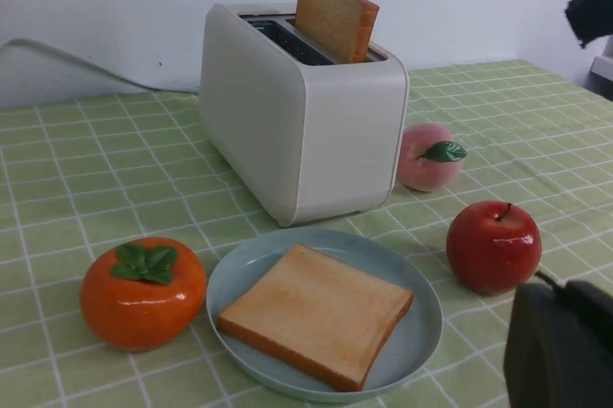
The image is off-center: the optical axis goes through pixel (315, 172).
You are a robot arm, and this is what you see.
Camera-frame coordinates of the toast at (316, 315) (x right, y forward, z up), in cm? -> (0.0, 45.6, -10.7)
